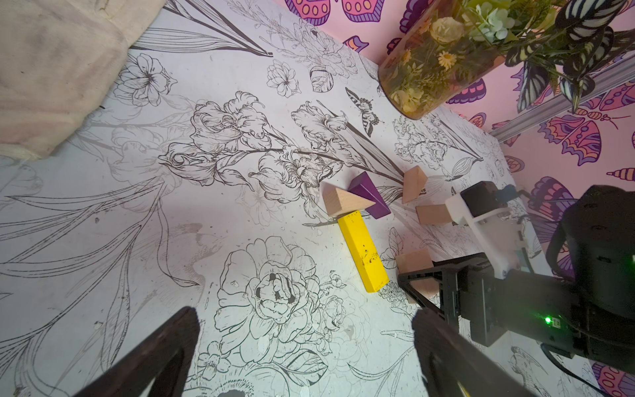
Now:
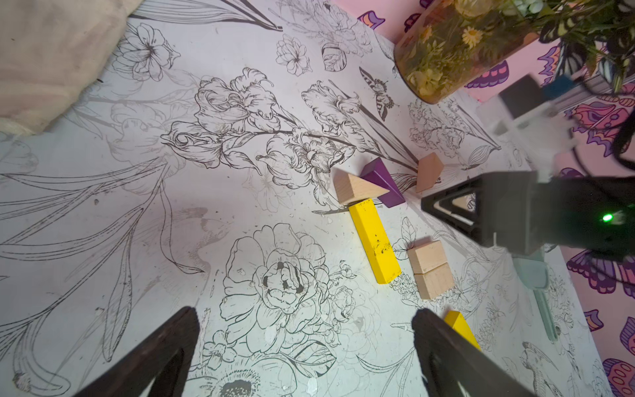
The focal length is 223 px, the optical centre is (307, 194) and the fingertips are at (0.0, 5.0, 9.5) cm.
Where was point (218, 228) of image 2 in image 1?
[212, 242]
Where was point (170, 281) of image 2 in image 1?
[166, 294]
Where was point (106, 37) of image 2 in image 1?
[108, 68]
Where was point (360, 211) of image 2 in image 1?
[348, 222]
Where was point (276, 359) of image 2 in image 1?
[269, 369]
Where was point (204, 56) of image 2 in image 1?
[200, 82]
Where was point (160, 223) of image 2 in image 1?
[157, 239]
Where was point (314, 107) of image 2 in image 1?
[303, 126]
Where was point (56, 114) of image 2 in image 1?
[61, 139]
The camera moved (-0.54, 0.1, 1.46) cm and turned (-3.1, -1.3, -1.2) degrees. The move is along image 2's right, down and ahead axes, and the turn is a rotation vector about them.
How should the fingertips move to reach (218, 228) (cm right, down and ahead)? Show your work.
Match in image 1: (212, 242)
Lens distortion: small
Without the rotation = (212, 242) rotated by (3.1, 1.3, 1.2) degrees = (218, 227)
Parallax in y = 227 - 228 = -1 px, too small to triangulate
Depth by eye: about 19.6 cm
Right of the camera: about -7.8 cm
Down from the camera: about 2.8 cm
From the fingertips = (right, down, depth) - fingertips = (-7.8, 2.8, 19.6) - (0.0, 5.0, 9.5) = (-7.8, -2.2, 10.1) cm
Between the fingers? no
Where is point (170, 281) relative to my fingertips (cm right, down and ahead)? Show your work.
Match in image 1: (166, 294)
Lens distortion: small
Without the rotation = (166, 294) rotated by (3.1, 1.3, 1.2) degrees = (174, 276)
Parallax in y = 276 - 281 = -5 px, too small to triangulate
Depth by eye: about 16.9 cm
Right of the camera: about -10.3 cm
Down from the camera: about 6.2 cm
From the fingertips = (right, down, depth) - fingertips = (-10.3, 6.2, 16.9) - (0.0, 5.0, 9.5) = (-10.3, 1.2, 7.4) cm
Between the fingers? no
